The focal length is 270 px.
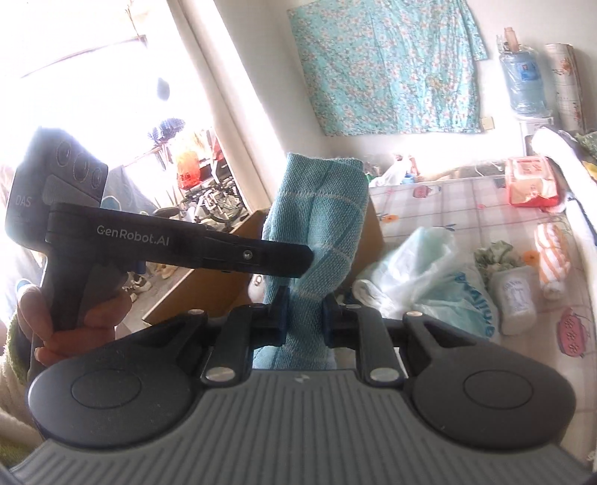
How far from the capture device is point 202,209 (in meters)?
2.04

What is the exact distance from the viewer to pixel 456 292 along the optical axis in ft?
0.84

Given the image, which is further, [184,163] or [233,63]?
[184,163]

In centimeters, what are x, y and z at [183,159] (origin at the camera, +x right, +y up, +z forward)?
(-104.7, 59.8, 225.2)

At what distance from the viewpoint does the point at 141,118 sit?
2399 mm

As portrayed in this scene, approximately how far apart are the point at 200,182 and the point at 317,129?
3.473 feet

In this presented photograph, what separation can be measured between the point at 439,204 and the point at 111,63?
3.28 metres

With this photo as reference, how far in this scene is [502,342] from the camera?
247 millimetres

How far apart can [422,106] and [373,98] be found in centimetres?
35.5

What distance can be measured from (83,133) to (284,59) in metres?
1.99

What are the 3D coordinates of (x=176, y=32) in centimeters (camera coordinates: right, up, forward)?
(-88.0, 136.2, 144.8)

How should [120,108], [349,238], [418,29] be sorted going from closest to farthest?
[349,238], [418,29], [120,108]

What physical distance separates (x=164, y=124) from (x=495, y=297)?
2.63 metres

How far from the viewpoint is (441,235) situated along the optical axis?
33.1 cm

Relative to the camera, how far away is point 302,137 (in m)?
1.95

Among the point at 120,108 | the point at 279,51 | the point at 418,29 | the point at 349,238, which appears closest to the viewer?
the point at 349,238

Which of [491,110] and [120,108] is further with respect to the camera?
[120,108]

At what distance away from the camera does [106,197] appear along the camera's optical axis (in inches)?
78.44

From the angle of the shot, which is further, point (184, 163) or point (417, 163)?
point (184, 163)

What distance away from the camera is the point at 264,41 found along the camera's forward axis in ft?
5.57

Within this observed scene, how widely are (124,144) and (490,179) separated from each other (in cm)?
290.9

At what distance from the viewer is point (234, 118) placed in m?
1.81

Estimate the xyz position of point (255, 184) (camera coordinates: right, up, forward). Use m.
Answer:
(-0.328, 0.301, 1.942)
